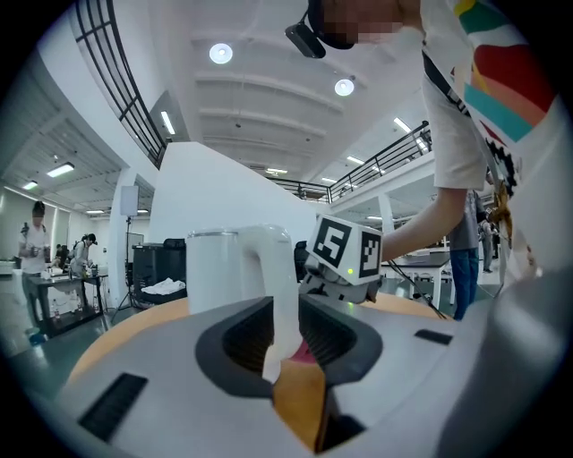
Input: Depth-wise, the spot at x=309, y=112 or the spot at x=281, y=166: which comes first?
Output: the spot at x=309, y=112
